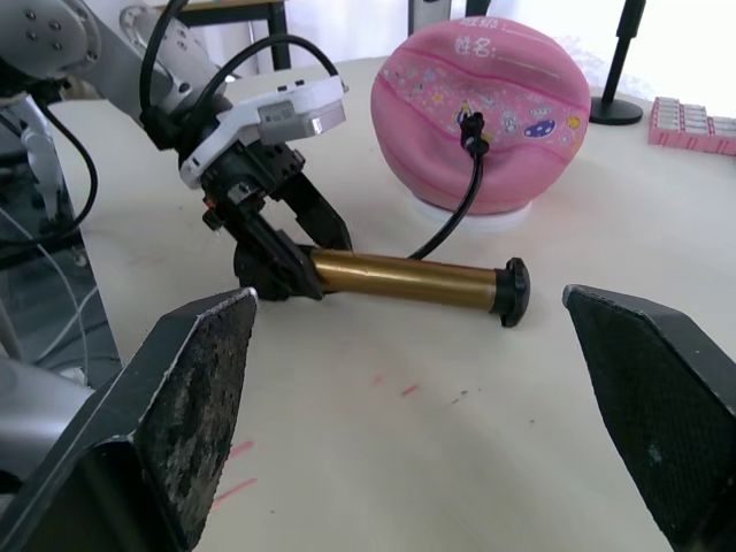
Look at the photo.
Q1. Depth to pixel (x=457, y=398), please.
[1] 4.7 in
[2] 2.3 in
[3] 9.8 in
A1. 3

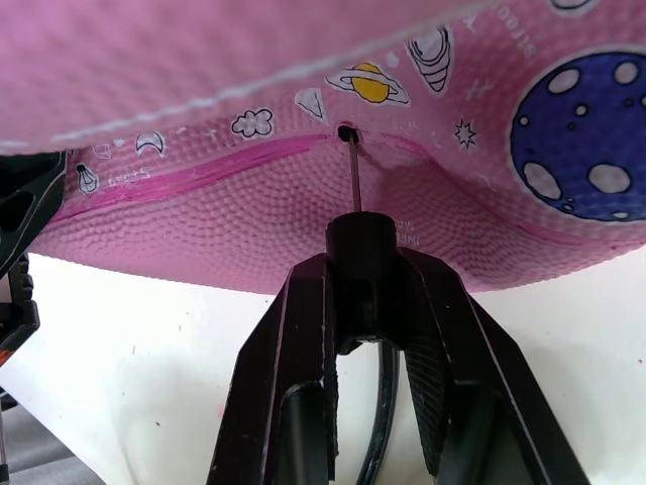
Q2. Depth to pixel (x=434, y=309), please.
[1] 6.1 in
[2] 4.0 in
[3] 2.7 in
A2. 3

